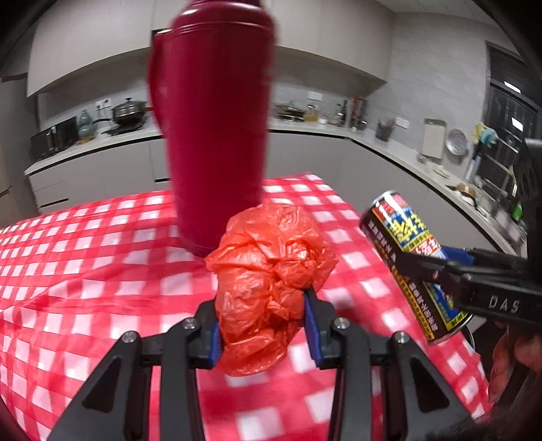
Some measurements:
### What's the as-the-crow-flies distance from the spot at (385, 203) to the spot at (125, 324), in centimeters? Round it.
~28 centimeters

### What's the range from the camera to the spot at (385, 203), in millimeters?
Close to 146 millimeters.

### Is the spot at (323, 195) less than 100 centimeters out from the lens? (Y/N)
Y

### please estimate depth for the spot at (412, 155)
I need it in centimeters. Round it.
Somewhere near 137 centimeters.

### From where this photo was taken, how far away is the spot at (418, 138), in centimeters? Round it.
I'd estimate 136 centimeters.

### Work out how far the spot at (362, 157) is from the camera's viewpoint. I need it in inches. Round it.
Around 59 inches.

